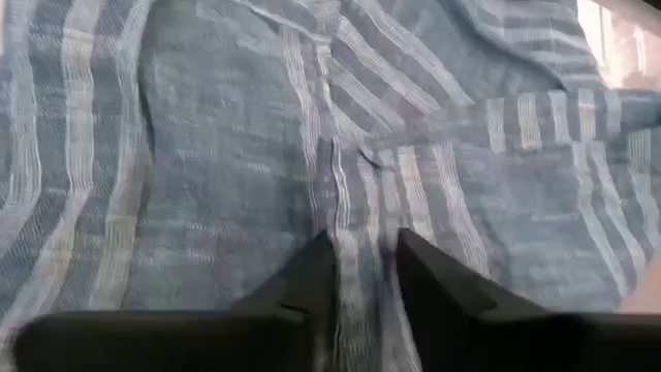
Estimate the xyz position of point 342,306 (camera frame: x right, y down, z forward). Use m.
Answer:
(0.003, 0.036, 0.102)

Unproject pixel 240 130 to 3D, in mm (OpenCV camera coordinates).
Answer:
(-30, -19, 110)

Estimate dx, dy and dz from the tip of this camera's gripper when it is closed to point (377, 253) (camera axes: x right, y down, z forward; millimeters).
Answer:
(4, 3, 1)

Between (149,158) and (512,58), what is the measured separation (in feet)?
0.539

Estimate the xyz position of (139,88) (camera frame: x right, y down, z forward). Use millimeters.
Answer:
(-59, -30, 102)

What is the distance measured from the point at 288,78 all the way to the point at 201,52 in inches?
1.19

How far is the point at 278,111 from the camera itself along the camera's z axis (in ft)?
0.382

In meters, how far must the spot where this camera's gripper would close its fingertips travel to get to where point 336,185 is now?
0.022

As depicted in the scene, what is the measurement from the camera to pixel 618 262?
0.147m

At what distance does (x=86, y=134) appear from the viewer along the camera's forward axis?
9.8 centimetres

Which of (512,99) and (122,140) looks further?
(512,99)

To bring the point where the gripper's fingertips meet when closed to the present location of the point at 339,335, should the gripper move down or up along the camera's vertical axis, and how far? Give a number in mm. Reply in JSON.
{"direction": "down", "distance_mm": 26}

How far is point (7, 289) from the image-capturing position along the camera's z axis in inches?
3.35

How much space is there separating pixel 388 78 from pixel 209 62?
72 mm

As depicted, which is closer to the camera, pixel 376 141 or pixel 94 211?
pixel 94 211

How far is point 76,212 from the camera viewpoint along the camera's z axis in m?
0.095

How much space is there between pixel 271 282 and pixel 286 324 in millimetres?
15

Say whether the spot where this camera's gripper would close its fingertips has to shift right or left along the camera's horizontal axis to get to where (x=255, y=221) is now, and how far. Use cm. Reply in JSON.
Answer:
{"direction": "left", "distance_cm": 3.5}

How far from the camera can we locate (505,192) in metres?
0.140

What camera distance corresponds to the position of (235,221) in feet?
0.342

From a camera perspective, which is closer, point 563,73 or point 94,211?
point 94,211

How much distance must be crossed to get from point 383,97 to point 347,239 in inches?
2.56

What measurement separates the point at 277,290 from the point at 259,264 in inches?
1.54

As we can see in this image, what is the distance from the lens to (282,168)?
0.111 meters

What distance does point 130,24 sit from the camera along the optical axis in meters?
0.102
